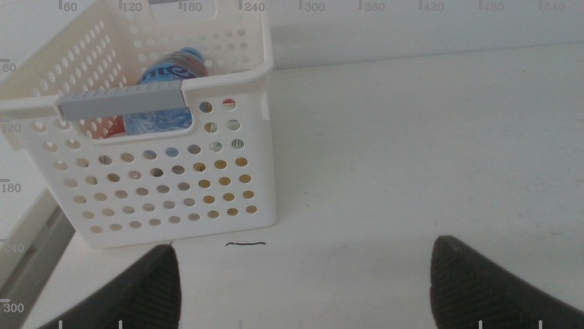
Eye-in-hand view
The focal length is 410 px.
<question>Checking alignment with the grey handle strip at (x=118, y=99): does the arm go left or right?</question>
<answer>left</answer>
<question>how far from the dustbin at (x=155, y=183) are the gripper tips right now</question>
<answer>around 210 millimeters</answer>
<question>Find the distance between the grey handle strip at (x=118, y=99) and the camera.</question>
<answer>around 244 millimeters</answer>
